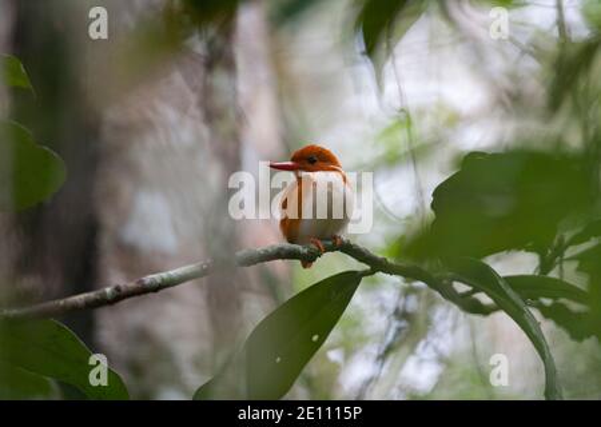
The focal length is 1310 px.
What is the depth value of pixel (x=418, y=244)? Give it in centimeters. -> 49.4 centimeters
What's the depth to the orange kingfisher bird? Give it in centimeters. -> 101.8 centimeters
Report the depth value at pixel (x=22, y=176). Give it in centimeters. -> 77.3 centimeters
